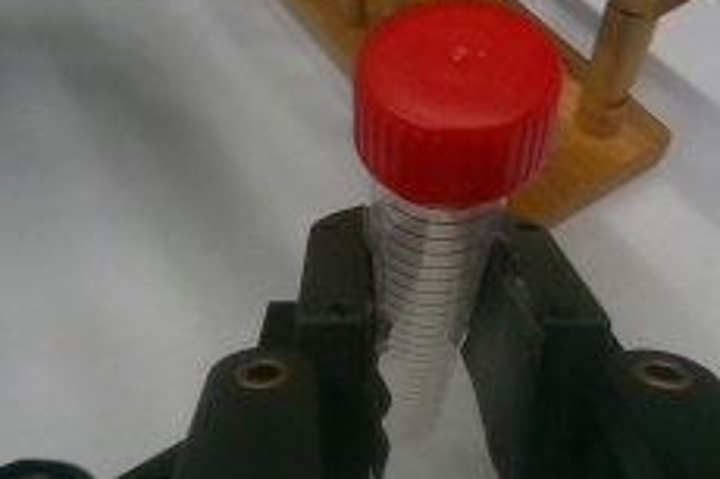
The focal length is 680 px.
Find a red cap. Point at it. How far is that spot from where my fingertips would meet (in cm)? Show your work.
Where the fingertips would meet: pixel (409, 271), depth ≈ 11.2 cm
Red cap: pixel (455, 70), depth ≈ 5.7 cm
Ahead = object depth − fingertip depth = 5.7 − 11.2 = -5.5 cm
Right of the fingertips ≈ 0.0 cm
Down from the fingertips ≈ -2.0 cm
Distance = √(ahead² + right² + down²) = √((-5.5)² + 0.0² + (-2.0)²) = 5.9 cm
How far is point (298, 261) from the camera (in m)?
0.216
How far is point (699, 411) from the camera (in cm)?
6.5
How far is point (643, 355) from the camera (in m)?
0.074
